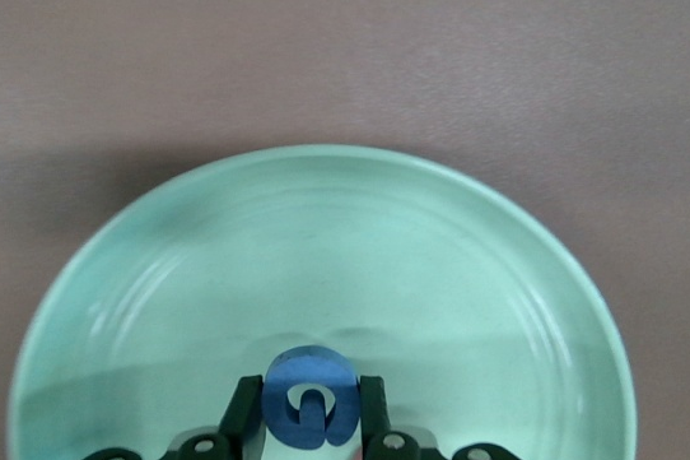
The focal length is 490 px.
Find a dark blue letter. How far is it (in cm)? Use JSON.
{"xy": [309, 412], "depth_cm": 15.2}
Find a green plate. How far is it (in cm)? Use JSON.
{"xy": [481, 286], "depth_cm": 16.9}
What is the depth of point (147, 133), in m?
0.165
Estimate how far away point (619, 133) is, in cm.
16.6
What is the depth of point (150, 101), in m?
0.164
